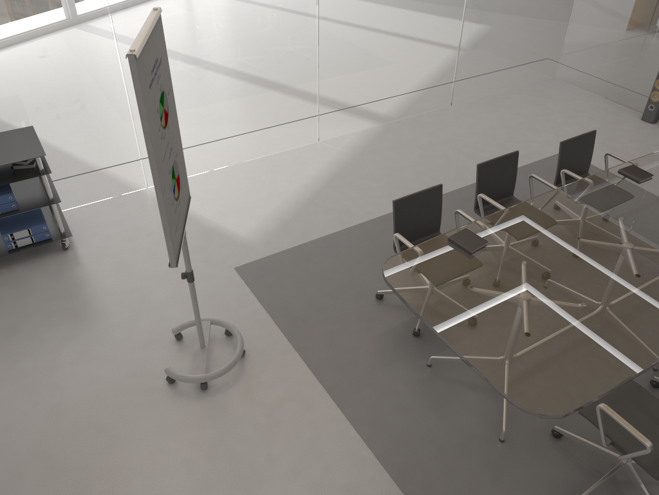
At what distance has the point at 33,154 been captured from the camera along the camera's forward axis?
162 inches

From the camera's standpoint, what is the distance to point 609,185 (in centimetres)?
410

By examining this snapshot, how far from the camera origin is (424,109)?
675 centimetres

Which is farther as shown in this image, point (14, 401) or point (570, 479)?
point (14, 401)

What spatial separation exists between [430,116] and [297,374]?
13.5 ft

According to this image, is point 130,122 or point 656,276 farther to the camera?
point 130,122

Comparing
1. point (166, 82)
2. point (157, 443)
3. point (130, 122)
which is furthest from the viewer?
point (130, 122)

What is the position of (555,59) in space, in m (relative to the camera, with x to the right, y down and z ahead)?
(2.98, -2.48, 7.54)

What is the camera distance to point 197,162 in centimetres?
552

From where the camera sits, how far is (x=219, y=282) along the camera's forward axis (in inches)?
170

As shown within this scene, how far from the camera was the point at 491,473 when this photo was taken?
3087 mm

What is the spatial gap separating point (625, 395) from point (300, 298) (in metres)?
2.17

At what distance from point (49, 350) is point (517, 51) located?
617cm

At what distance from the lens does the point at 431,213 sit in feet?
13.1

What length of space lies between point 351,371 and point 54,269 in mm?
2484

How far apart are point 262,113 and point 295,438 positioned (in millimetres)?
3407

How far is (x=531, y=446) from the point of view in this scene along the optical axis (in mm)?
3222

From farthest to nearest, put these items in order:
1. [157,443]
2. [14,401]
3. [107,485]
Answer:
[14,401] → [157,443] → [107,485]

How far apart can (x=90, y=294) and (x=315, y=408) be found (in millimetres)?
1948

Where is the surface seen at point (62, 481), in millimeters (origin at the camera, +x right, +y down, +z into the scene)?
(-1421, 1240, 3033)

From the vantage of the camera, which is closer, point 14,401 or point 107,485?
point 107,485

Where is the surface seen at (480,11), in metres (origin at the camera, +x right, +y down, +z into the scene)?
(1.70, -2.65, 6.41)

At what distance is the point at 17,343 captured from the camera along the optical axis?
3808 millimetres
